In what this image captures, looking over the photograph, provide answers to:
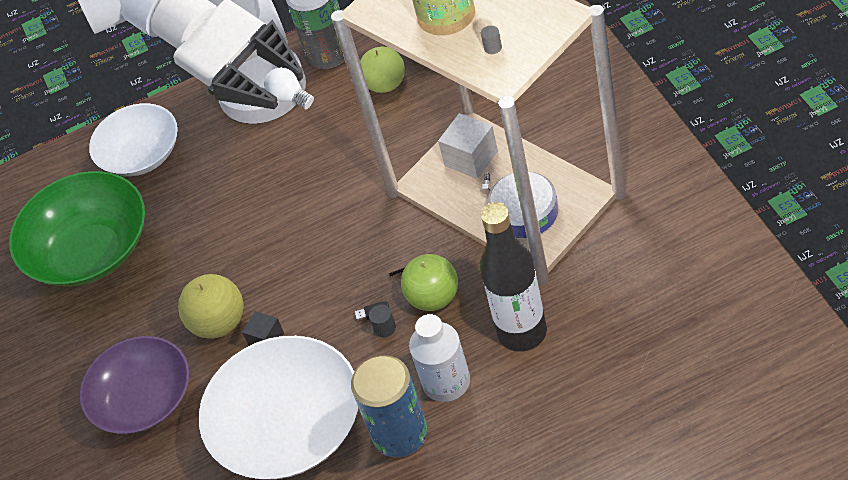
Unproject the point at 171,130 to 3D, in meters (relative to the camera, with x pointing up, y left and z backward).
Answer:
(0.150, 0.345, -2.129)

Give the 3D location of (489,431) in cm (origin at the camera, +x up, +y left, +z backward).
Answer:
(-21.9, -7.5, -178.1)

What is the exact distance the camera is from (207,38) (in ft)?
5.464

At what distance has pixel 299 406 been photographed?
184.3 cm

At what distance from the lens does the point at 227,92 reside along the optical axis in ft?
5.402

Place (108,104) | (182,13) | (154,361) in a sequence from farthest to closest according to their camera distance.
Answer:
(108,104) > (154,361) > (182,13)

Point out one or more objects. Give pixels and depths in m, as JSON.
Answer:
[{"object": "bulb", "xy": [287, 87], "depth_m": 1.643}, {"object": "block", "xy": [468, 145], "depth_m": 1.963}]

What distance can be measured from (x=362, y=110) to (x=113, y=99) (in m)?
1.406

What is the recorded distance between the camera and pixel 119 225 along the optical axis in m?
2.062

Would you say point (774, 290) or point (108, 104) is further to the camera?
point (108, 104)

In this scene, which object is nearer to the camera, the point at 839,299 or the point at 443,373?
the point at 443,373

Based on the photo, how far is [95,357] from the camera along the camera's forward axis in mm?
1945

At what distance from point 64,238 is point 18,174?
15.4 centimetres

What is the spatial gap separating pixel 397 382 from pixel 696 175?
505 millimetres

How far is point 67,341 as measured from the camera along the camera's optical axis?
1.968m

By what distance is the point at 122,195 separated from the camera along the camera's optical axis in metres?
2.059

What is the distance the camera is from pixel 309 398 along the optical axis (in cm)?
184.7

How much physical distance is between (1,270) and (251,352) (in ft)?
1.365
